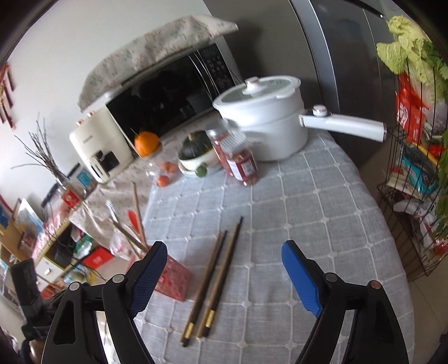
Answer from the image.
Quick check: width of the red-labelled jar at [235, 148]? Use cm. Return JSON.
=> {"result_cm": 5.4}
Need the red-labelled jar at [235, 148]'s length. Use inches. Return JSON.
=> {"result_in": 5.1}
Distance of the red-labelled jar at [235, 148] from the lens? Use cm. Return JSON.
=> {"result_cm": 33.7}
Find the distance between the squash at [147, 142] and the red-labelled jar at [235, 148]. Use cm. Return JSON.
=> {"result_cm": 28.2}
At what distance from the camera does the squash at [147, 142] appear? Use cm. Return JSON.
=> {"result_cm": 45.1}
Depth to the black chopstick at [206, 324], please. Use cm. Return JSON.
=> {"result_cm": 22.6}
